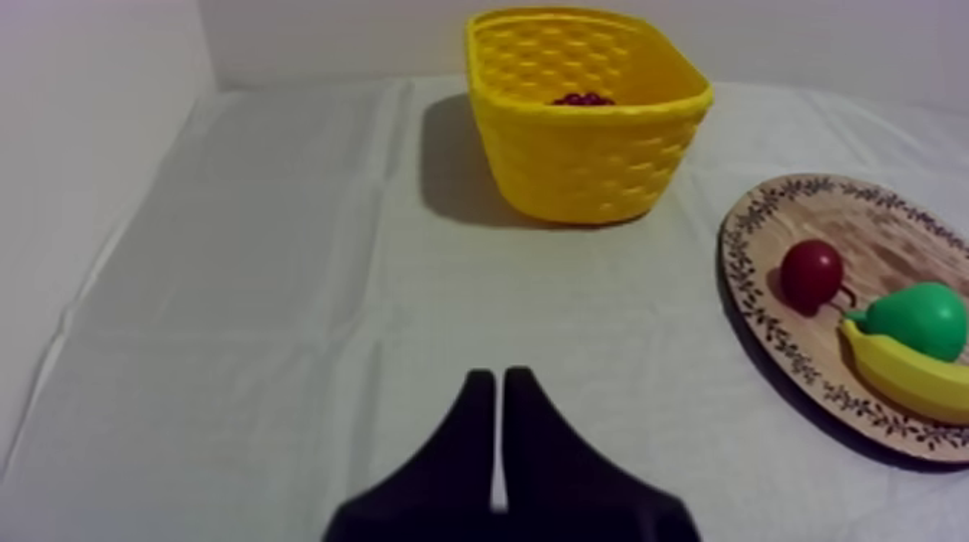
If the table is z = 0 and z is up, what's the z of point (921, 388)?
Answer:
about 3.4 cm
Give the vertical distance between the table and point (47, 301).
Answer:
about 2.8 cm
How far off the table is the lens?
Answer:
about 28.6 cm
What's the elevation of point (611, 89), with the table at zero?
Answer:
about 3.1 cm
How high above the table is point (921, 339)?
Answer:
about 4.4 cm
